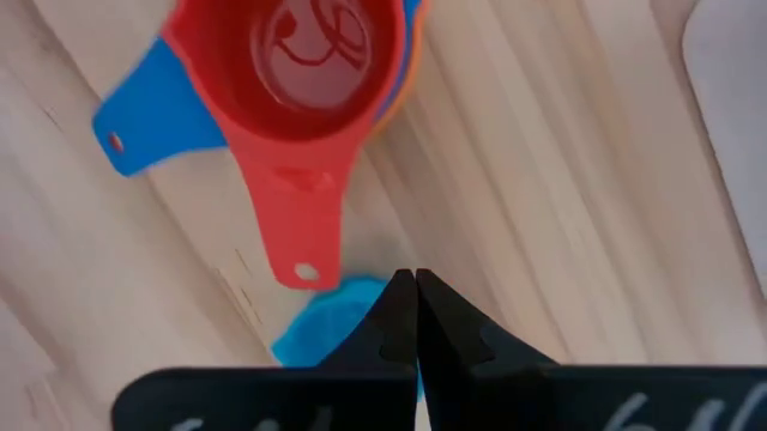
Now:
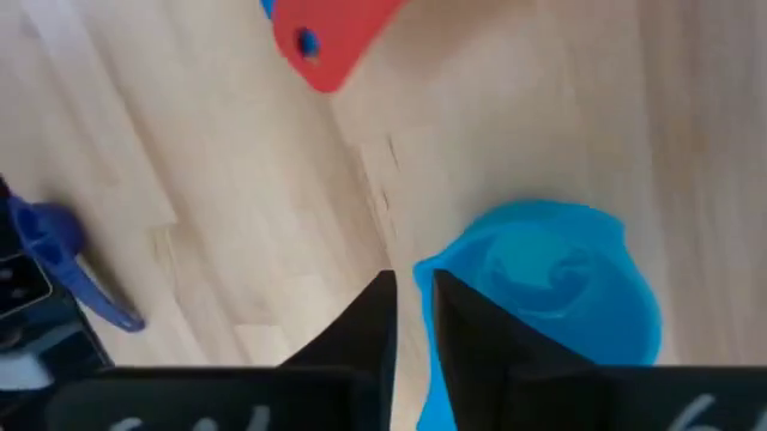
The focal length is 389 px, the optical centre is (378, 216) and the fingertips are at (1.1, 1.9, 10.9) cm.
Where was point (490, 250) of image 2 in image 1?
[325, 318]
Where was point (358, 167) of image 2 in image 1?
[221, 281]
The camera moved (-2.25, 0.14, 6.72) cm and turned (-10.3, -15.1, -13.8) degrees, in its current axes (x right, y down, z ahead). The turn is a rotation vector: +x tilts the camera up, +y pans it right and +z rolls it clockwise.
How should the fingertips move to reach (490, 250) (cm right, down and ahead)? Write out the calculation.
Same point in image 1: (325, 318)
Lens distortion: small
Without the rotation = (325, 318) rotated by (10.3, 15.1, 13.8) degrees = (414, 243)
Disparity in x = 414 - 490 = -76 px
Pixels from centre = 414 - 378 = 36 px
Depth = (focal length * move right - pixels from centre * move ahead) / disparity = (389 * (-2.25) - 36 * 6.72) / (-76) = (-875.25 - 241.92) / (-76) = -1117.17 / (-76) = 14.7 cm
Right of the camera = (x - centre x) * depth / focal length = (490 - 378) * 14.7 / 389 = 4.2 cm
Down from the camera = (y - centre y) * depth / focal length = (250 - 216) * 14.7 / 389 = 1.3 cm
From the fingertips = (right, down, depth) - fingertips = (4.2, 1.3, 14.7) - (1.1, 1.9, 10.9) = (3.1, -0.6, 3.8) cm
Would closing now pinch that exact spot? no
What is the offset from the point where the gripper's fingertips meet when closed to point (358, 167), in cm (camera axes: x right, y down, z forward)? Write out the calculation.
Same point in image 1: (221, 281)
Lens distortion: small, but the point shifts too little to triangulate reliably
Estimated depth ~ 17.4 cm
Right of the camera = (x - centre x) * depth / focal length = (358 - 378) * 17.4 / 389 = -0.9 cm
Down from the camera = (y - centre y) * depth / focal length = (167 - 216) * 17.4 / 389 = -2.2 cm
From the fingertips = (right, down, depth) - fingertips = (-0.9, -2.2, 17.4) - (1.1, 1.9, 10.9) = (-2.0, -4.1, 6.5) cm
Would closing now pinch that exact spot? no
